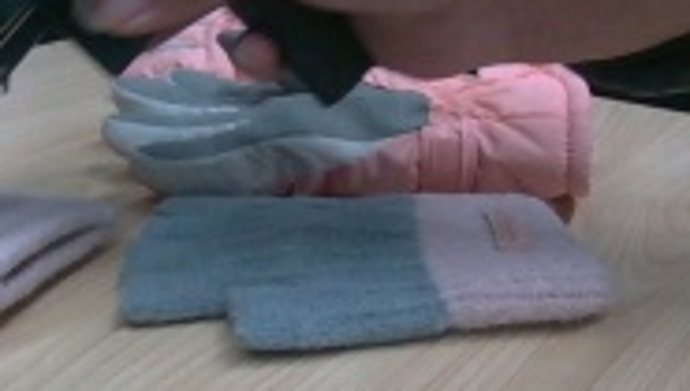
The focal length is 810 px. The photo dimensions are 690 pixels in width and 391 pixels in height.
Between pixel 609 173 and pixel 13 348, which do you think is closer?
pixel 13 348

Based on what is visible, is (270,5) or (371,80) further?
(371,80)

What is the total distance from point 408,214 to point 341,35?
79 mm

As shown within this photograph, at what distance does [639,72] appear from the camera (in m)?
0.246

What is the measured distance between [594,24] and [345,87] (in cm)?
7.5

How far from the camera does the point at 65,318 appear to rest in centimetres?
25.2

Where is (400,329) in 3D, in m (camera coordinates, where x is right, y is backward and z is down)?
(0.017, -0.242, 0.041)

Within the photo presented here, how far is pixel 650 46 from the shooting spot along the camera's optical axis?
239 mm

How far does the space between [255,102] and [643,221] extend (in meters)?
0.172

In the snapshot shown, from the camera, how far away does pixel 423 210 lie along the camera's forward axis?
0.306 meters

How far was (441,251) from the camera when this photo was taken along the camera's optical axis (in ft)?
0.908

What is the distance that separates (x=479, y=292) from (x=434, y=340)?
0.021m

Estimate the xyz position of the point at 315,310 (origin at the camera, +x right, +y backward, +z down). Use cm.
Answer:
(-0.9, -24.4, 3.5)

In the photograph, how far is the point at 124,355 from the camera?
0.766 feet

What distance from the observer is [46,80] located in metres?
0.520

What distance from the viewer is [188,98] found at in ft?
1.262

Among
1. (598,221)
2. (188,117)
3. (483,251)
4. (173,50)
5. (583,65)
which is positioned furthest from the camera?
(173,50)

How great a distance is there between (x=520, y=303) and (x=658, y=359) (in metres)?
0.042

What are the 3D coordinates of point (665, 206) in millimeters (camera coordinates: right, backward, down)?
(133, -349, 6)

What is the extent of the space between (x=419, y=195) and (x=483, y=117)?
0.129 feet

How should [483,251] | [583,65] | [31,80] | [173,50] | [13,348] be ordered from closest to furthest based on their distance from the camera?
[13,348] < [583,65] < [483,251] < [173,50] < [31,80]

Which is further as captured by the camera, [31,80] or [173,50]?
[31,80]

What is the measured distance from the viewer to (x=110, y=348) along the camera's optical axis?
23.7 cm
